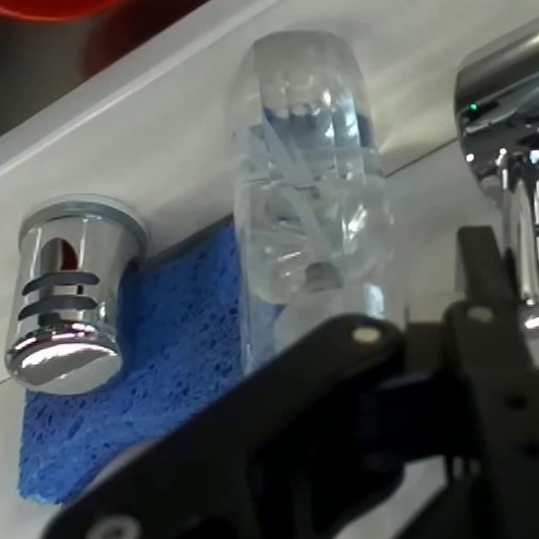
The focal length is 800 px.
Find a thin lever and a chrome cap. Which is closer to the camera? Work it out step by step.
Thin lever: at (524, 220), depth ~ 17.2 cm
Chrome cap: at (74, 291), depth ~ 26.5 cm
Depths: 17.2 < 26.5
Closer: thin lever
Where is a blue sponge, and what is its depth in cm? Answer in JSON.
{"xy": [159, 368], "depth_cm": 27.1}
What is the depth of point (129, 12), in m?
0.298
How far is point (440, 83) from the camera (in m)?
0.274
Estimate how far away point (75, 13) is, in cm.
29.7
